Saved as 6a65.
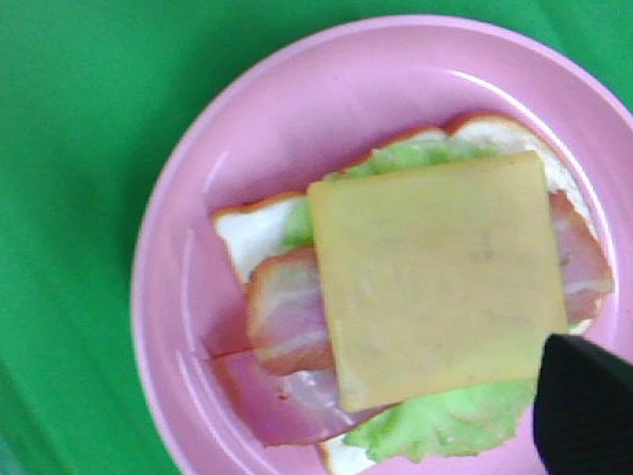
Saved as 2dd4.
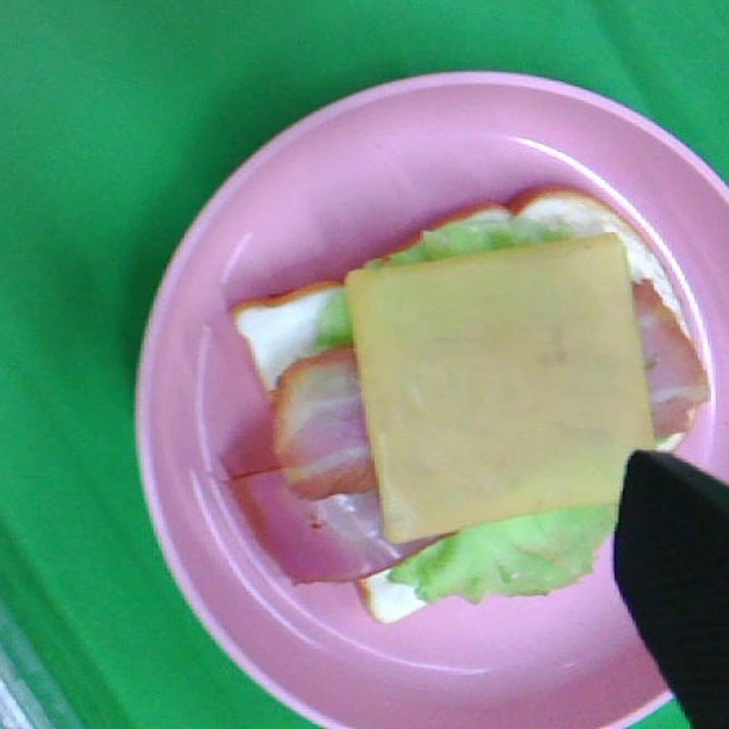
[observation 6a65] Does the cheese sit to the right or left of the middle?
right
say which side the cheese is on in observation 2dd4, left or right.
right
